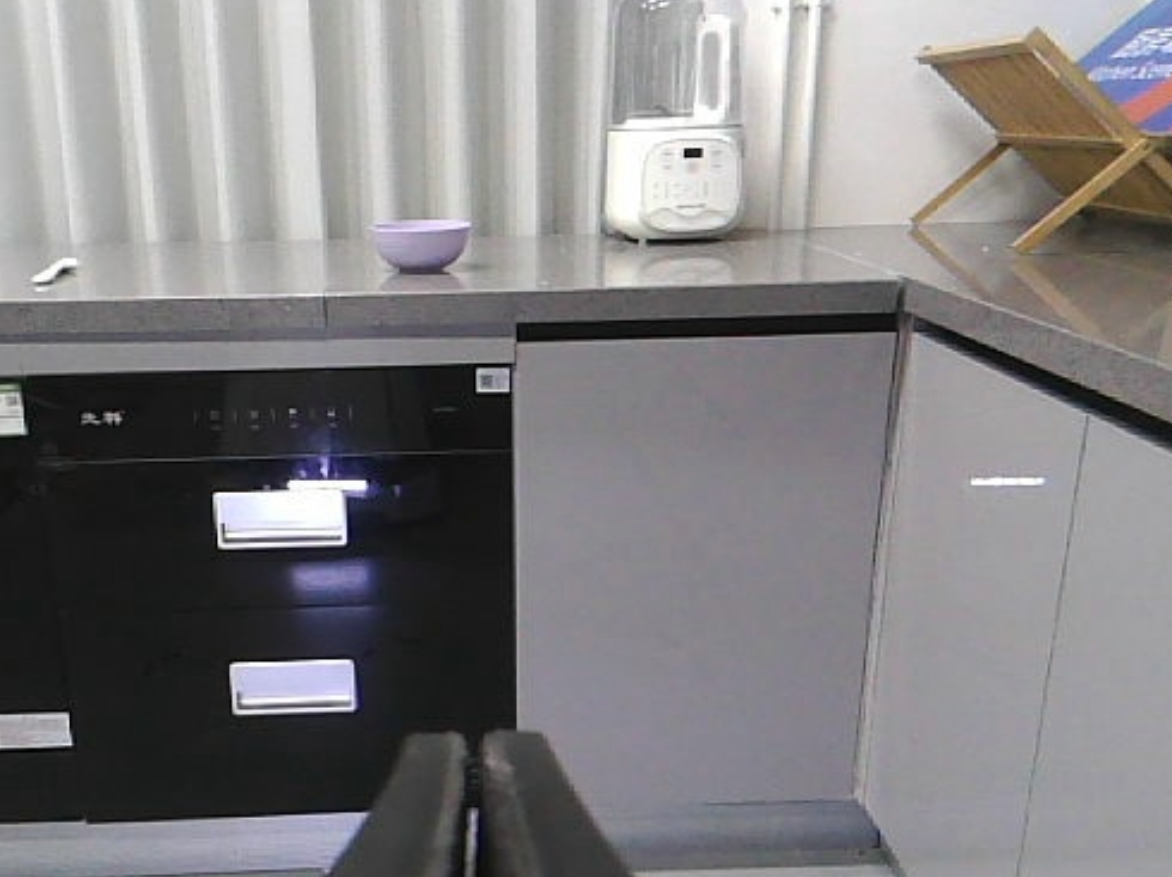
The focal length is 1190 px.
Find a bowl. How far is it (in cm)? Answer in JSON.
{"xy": [417, 244], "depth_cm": 149.5}
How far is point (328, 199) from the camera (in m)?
1.954
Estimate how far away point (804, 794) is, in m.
1.639
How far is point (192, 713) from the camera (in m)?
1.567
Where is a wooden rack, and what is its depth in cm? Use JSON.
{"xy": [1039, 101], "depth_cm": 161.4}
